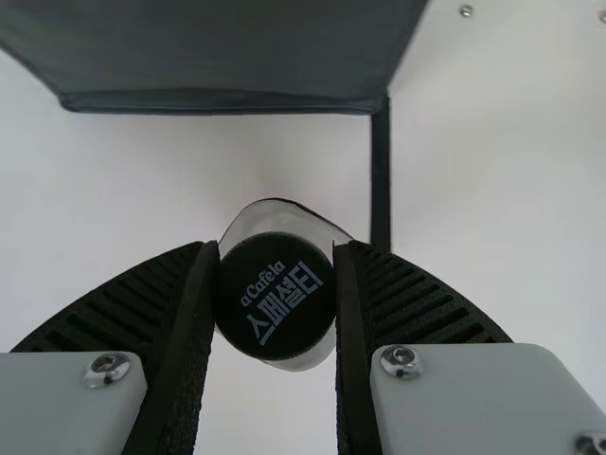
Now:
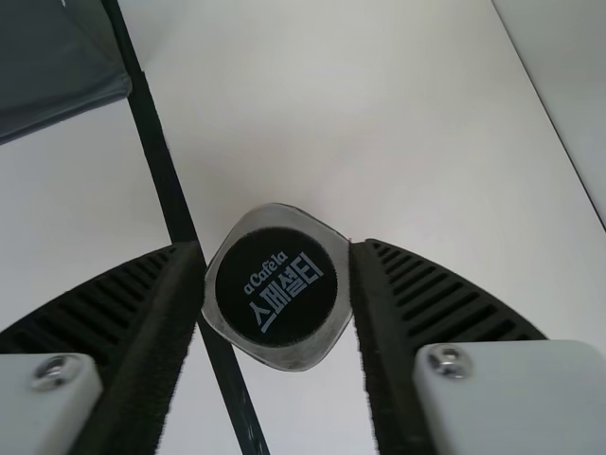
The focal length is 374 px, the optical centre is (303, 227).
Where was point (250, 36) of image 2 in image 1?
[486, 102]
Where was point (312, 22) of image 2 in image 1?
[542, 110]
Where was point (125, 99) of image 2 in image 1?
[366, 115]
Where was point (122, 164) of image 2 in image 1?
[347, 170]
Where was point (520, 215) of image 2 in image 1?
out of view
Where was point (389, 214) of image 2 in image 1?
[555, 299]
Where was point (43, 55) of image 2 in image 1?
[351, 71]
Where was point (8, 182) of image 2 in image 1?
[248, 149]
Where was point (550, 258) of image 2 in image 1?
out of view
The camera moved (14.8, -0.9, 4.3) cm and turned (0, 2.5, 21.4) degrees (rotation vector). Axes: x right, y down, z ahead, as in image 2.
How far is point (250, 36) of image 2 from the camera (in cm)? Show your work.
Same point in image 1: (486, 102)
Lens distortion: small
Corrected for the turn = (486, 102) rotated by (0, -2.5, -21.4) degrees = (410, 50)
Disparity in x = 410 − 250 = 160 px
Pixels from centre = 410 − 303 = 107 px
Depth = (focal length × move right − pixels from centre × move ahead) / disparity = (374 × 14.8 − 107 × 4.3) / 160 = (5535.2 − 460.1) / 160 = 5075.1 / 160 = 31.7 cm
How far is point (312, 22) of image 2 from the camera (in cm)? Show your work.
Same point in image 1: (542, 110)
Lens distortion: small
Corrected for the turn = (542, 110) rotated by (0, -2.5, -21.4) degrees = (463, 38)
Disparity in x = 463 − 312 = 151 px
Pixels from centre = 463 − 303 = 160 px
Depth = (focal length × move right − pixels from centre × move ahead) / disparity = (374 × 14.8 − 160 × 4.3) / 151 = (5535.2 − 688) / 151 = 4847.2 / 151 = 32.1 cm
